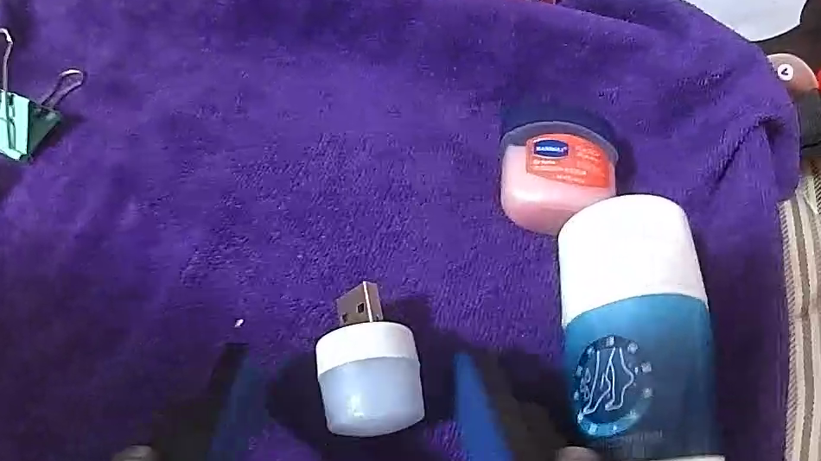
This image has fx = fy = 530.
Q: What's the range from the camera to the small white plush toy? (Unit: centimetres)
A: I can't answer that: there isn't a small white plush toy in the photo.
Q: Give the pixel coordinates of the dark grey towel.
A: I'd need a view that shows the dark grey towel, and this one doesn't.
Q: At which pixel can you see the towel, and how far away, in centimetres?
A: column 260, row 198, 16.6 cm
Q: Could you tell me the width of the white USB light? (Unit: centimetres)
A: around 2.3 cm
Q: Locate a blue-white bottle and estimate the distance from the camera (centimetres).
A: column 636, row 327, 9.5 cm
